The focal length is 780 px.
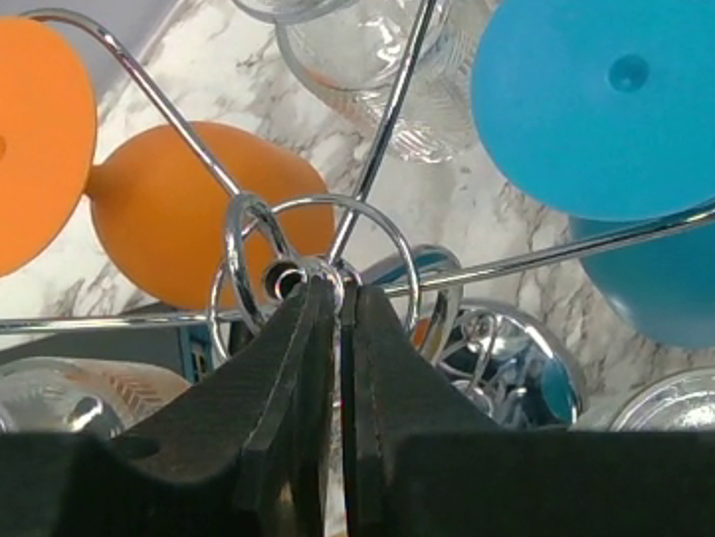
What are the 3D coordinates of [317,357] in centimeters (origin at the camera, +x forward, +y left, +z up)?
(12.0, 0.6, -1.3)

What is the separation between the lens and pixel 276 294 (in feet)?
0.596

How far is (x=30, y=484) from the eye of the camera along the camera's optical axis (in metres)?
0.039

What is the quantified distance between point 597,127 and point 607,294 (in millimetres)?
115

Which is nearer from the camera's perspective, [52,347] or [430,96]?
[430,96]

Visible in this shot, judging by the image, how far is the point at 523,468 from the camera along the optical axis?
0.034m

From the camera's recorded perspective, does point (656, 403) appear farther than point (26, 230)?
No

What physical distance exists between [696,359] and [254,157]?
0.309m

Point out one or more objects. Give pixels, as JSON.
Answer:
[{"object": "ribbed clear glass", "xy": [369, 16]}]

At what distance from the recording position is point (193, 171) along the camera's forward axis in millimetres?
274

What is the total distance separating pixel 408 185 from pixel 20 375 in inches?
14.28

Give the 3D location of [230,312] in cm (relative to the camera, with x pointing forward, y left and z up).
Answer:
(20.3, 3.3, -1.1)

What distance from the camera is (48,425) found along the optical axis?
21.8 centimetres

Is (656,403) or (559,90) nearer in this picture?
(656,403)

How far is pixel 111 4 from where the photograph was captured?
1.982 ft

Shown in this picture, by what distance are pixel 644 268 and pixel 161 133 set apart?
6.79 inches

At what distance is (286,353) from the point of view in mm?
107

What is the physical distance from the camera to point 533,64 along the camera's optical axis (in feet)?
0.620
